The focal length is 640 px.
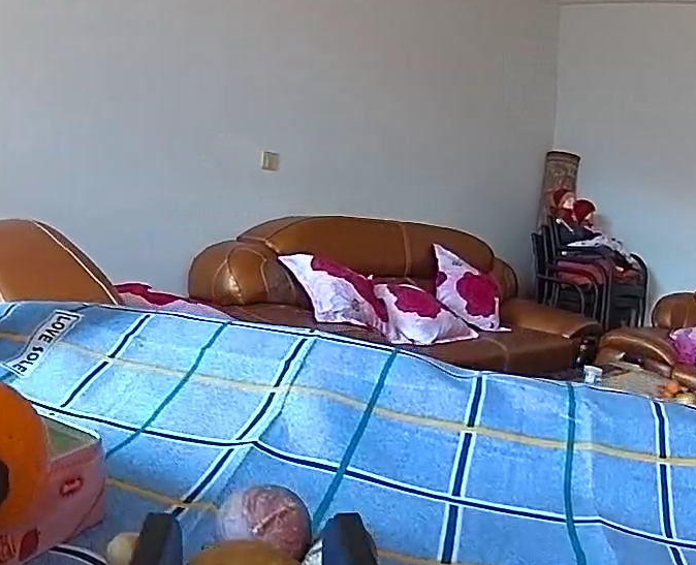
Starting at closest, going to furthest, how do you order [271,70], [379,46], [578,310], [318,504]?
[318,504]
[271,70]
[379,46]
[578,310]

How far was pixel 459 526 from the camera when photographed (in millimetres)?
355

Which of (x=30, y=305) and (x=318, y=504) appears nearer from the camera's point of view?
(x=318, y=504)

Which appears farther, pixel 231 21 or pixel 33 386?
pixel 231 21

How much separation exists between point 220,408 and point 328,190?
283.8 centimetres

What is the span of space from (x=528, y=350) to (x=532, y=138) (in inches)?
80.92

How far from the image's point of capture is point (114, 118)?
8.029ft

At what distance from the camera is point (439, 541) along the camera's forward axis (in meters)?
0.337

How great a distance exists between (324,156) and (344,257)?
1.942ft

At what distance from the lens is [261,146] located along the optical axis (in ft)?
9.693

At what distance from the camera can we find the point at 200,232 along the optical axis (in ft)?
9.173

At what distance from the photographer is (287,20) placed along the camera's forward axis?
9.712ft

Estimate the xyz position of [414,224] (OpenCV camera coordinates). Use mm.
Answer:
(366, -317, 3454)

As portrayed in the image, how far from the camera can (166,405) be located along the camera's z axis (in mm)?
470

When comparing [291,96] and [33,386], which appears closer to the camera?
[33,386]

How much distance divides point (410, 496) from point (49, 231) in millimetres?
1294

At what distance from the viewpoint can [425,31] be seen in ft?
11.822

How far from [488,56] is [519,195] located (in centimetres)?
99.3

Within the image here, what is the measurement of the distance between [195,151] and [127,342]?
231.8cm

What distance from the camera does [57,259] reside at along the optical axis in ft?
4.312

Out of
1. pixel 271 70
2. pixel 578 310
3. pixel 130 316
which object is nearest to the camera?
pixel 130 316

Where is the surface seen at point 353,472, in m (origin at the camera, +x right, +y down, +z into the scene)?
(0.005, 0.124, 0.403)

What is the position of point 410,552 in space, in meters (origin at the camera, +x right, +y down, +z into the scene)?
(0.038, 0.145, 0.324)
